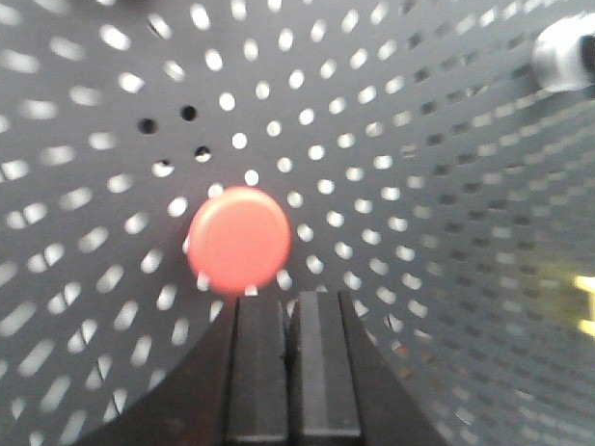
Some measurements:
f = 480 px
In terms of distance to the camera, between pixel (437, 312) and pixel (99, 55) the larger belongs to pixel (437, 312).
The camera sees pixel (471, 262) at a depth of 25.9cm.
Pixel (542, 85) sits 24.8cm from the camera.
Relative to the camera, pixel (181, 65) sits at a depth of 16.8cm.
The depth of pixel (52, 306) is 17.0cm.
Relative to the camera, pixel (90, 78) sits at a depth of 15.6cm.
